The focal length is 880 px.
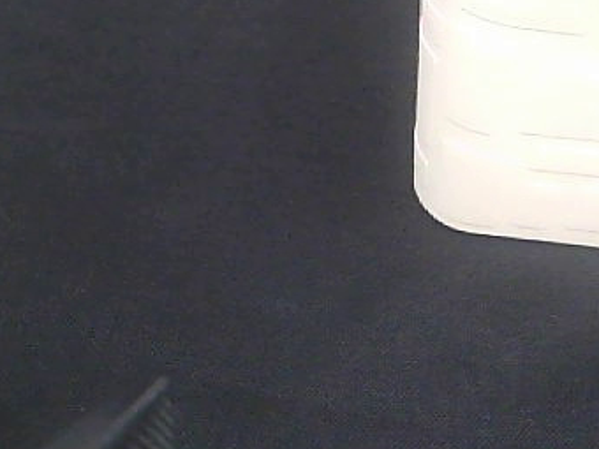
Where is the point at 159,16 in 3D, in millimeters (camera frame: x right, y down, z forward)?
(-86, -129, 561)

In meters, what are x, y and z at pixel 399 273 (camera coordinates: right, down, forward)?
(0.049, 0.025, 0.436)

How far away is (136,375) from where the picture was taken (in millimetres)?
404

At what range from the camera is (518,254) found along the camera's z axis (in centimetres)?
44.2

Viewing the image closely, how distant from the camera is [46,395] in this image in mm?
397

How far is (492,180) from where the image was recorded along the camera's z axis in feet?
1.36

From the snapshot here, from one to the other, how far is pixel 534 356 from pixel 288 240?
135mm

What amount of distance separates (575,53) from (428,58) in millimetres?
65

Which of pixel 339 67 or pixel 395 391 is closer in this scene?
pixel 395 391

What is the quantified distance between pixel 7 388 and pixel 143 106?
18.0 centimetres

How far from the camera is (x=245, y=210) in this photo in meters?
0.46

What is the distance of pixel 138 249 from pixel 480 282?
0.17 meters

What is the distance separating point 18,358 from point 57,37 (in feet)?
0.72

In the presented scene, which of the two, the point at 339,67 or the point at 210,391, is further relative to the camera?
the point at 339,67

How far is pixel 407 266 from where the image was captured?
43.8 cm

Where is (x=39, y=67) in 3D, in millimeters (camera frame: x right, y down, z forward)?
(-148, -90, 530)

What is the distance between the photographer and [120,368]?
1.329ft

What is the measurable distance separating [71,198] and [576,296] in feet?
0.85

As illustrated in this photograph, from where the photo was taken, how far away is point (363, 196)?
468 mm

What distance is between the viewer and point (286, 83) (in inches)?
20.57
